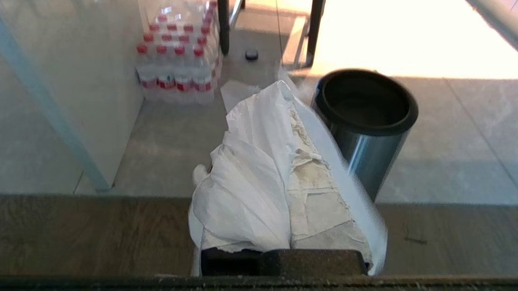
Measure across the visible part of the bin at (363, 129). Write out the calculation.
True span ≈ 20.4 cm
Opposite edges: (311, 103), (400, 149)
Span in pixels = √((400 − 311)² + (149 − 103)²) = 100 px
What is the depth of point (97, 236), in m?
0.77
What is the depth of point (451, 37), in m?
1.37
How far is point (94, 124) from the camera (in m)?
0.76
